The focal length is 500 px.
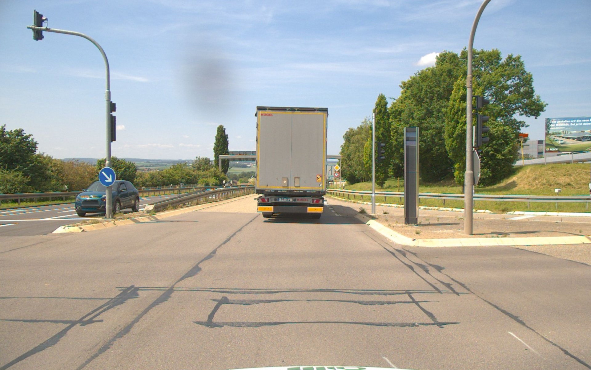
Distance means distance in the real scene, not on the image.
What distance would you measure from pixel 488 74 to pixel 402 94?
10.9 m

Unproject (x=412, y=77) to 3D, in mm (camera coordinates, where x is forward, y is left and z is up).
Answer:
(57162, -12860, 11436)

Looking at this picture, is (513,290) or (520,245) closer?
(513,290)

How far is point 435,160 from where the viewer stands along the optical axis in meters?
51.6

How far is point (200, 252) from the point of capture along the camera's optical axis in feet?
34.0

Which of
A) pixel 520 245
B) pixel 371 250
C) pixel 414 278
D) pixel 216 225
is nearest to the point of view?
pixel 414 278

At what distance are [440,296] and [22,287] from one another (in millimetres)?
5819

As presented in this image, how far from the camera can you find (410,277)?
26.5 ft

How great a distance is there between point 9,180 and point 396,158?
133 feet

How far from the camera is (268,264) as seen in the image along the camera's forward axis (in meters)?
9.09

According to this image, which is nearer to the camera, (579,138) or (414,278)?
(414,278)

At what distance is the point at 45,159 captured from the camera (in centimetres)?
4386

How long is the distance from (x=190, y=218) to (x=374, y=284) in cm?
1272

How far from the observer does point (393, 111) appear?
188ft

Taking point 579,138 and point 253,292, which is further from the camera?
point 579,138

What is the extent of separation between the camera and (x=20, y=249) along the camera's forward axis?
10869mm

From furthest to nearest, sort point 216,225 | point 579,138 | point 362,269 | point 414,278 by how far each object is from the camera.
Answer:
point 579,138 > point 216,225 > point 362,269 > point 414,278

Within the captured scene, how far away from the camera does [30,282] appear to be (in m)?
7.35

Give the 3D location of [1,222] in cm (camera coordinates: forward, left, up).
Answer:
(1947, 1171, -152)

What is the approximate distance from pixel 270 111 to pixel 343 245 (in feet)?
22.8

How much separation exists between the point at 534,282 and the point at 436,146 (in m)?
39.6

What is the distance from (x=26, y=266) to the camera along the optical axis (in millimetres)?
8720

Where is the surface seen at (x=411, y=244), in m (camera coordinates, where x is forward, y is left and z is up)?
(12.09, -2.71, -1.44)
